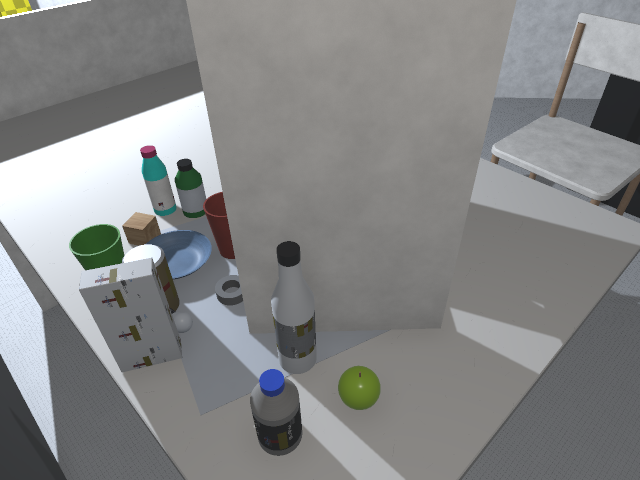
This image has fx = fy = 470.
Q1. I need the depth offset of the bowl at [183, 251] relative to the box at [132, 313], please.
1. 27.6 cm
2. 12.8 cm
3. 6.0 cm
A1. 1

Q2. Checking: how far is the block at [141, 228] from my camera right now?
1. 55.6 cm
2. 92.3 cm
A2. 2

Q3. What's the depth to pixel [194, 243]?
1. 248.6 cm
2. 152.9 cm
3. 404.1 cm
4. 94.1 cm
A3. 4

Q4. Find out if pixel [76, 91] is farther than 200 cm from the camera
1. Yes
2. No
A4. 2

